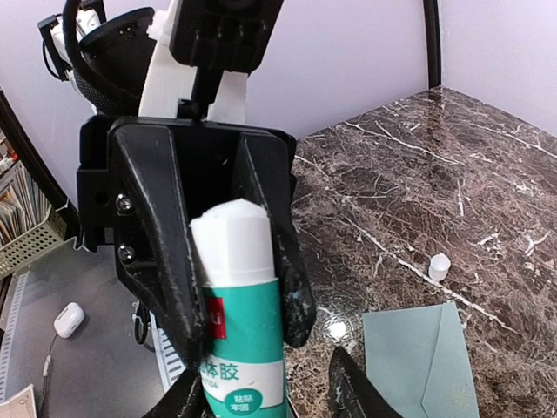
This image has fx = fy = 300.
<question>Gripper needs to face the envelope at (419,369). What's the shift across and up/down?</question>
<answer>Right by 14.6 centimeters, down by 15.8 centimeters</answer>
<question>What's the left-right separation from the fingertips to the white-capped glue stick at (242,370)?</question>
<answer>Left by 0.7 centimeters</answer>
<question>Determine the left-right offset of the small white cap at (439,265) from the fingertips.</question>
<answer>Right by 19.3 centimeters</answer>
<question>whats the distance gripper tips -> the green label at (242,402)</question>
<answer>3.2 centimeters</answer>
